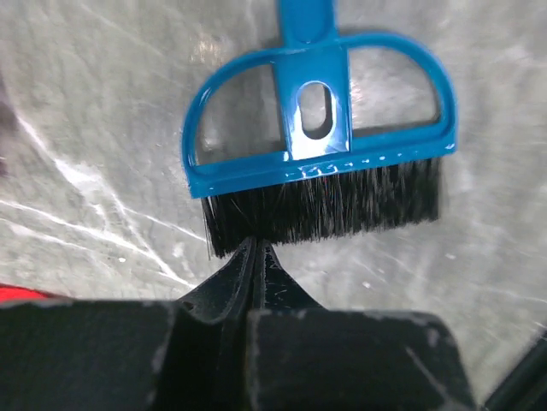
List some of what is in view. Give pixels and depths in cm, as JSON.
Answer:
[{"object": "blue brush", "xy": [318, 145], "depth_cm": 13.1}]

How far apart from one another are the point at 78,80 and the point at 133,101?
0.069ft

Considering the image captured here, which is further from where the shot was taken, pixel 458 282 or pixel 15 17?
pixel 458 282

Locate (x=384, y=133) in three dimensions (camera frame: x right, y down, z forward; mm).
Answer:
(46, -30, 137)

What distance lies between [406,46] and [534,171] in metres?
0.09

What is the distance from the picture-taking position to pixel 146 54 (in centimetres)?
12.1

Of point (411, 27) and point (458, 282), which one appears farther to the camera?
point (458, 282)

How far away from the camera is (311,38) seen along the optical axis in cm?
11.5

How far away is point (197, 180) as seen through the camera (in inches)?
5.24

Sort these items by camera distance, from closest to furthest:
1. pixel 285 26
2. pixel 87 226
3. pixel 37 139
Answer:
pixel 285 26 → pixel 37 139 → pixel 87 226

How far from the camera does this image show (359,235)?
16.1 cm

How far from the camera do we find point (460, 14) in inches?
4.60

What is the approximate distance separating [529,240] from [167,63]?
0.19 m

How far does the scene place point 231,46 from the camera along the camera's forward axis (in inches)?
4.74

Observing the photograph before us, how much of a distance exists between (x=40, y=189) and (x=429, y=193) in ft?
0.56

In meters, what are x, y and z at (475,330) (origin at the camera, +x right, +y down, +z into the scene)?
(0.120, 0.072, 0.196)

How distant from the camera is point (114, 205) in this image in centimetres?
15.1

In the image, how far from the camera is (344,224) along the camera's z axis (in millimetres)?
154
